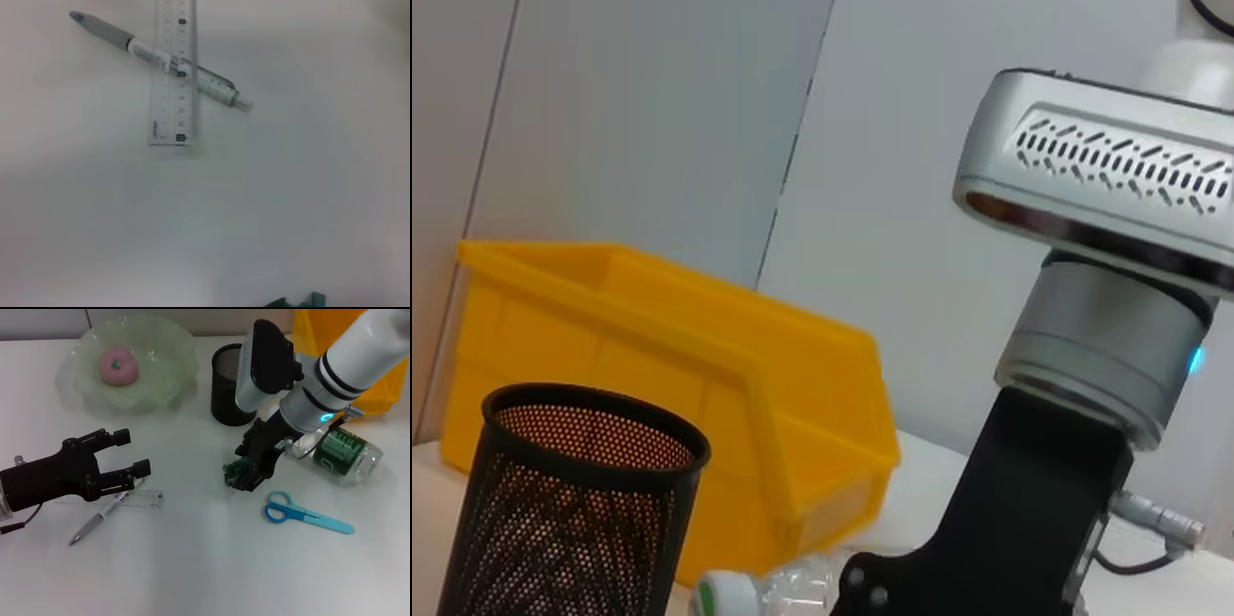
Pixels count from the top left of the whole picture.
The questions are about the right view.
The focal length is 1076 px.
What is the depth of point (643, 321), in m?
0.50
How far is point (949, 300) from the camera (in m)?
0.89
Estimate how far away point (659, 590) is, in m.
0.37
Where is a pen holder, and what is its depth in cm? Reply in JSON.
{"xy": [564, 541], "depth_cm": 35.0}
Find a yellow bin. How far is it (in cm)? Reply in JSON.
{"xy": [733, 383], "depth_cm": 48.1}
